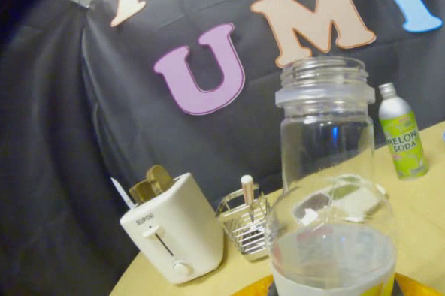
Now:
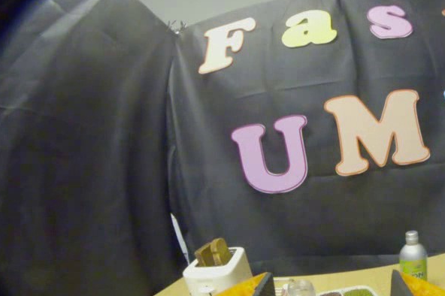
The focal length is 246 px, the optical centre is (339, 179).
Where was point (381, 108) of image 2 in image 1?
[314, 1]
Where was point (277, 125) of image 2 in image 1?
[202, 39]
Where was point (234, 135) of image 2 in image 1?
[157, 67]
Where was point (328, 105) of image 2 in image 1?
[255, 6]
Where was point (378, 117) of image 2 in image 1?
[312, 8]
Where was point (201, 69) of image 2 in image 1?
[113, 22]
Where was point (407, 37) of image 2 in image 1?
out of view
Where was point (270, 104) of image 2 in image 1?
[191, 25]
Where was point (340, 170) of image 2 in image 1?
[281, 62]
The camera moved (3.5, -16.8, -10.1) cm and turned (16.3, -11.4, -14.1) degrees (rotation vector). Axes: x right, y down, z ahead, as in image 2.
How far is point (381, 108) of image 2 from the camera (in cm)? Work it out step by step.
Match in image 1: (314, 1)
Lens distortion: too large to triangulate
Estimated depth ≈ 86.1 cm
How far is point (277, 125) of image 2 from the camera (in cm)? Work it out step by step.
Match in image 1: (202, 39)
Lens distortion: too large to triangulate
Estimated depth ≈ 87.1 cm
